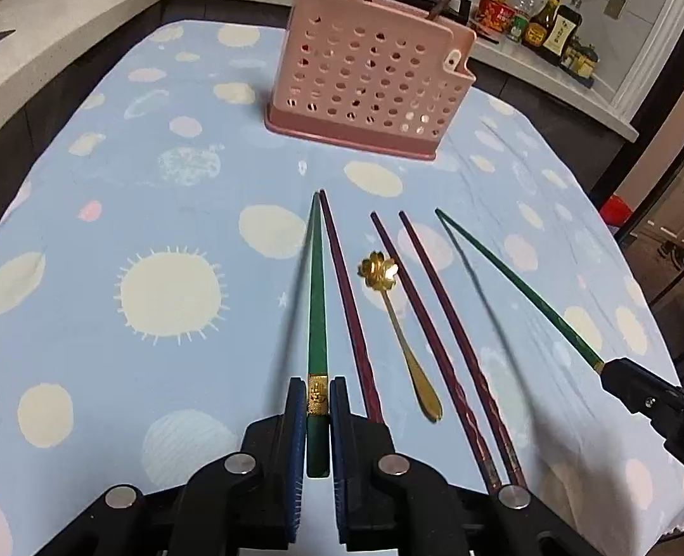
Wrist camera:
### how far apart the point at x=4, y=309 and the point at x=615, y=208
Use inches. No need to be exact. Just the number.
70

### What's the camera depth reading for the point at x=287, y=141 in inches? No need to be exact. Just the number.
13

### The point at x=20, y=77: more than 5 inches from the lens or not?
yes

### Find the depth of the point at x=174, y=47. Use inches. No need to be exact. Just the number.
17

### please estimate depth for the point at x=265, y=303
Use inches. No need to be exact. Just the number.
9

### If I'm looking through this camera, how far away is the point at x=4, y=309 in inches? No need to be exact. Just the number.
7

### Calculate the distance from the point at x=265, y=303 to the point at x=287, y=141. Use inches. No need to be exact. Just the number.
7

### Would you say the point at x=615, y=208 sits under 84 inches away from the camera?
yes

